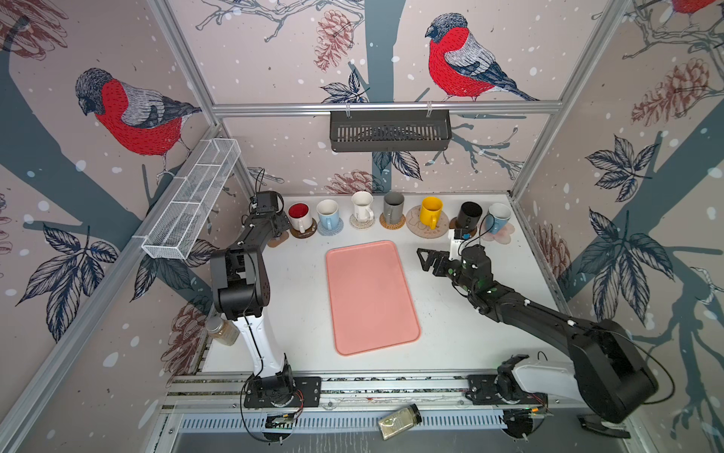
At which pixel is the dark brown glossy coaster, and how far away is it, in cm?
(310, 232), 109.5 cm
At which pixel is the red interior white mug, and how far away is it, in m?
(300, 219), 1.043 m
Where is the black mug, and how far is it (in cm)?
(469, 214), 103.0 cm
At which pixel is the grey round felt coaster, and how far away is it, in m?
(330, 233), 1.098 m
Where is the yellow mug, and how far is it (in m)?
(430, 212), 1.058 m
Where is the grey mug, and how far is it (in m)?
(393, 202), 1.055 m
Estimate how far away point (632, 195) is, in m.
0.689
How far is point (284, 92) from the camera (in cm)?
92.4
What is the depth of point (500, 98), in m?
0.944
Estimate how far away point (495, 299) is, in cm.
62.3
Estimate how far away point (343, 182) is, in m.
1.230
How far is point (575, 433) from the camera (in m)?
0.688
